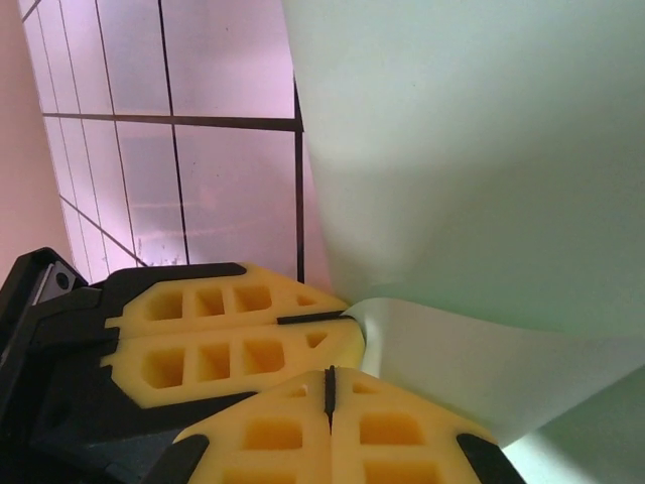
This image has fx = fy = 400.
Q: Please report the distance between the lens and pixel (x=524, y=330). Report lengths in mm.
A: about 78 millimeters
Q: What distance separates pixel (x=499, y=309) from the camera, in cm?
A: about 8.6 centimeters
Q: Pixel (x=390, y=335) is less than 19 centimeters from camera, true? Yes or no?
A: yes
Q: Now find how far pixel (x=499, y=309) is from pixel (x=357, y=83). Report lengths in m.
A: about 0.065 meters
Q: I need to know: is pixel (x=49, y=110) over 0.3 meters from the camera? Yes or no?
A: yes
